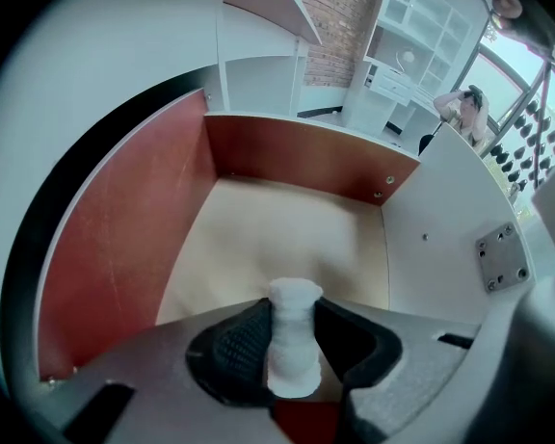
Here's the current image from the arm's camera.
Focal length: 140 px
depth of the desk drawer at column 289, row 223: 0.19 metres
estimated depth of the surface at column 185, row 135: 0.13 metres
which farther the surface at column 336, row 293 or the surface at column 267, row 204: The surface at column 267, row 204
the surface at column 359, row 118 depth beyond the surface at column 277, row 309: 1.18 metres
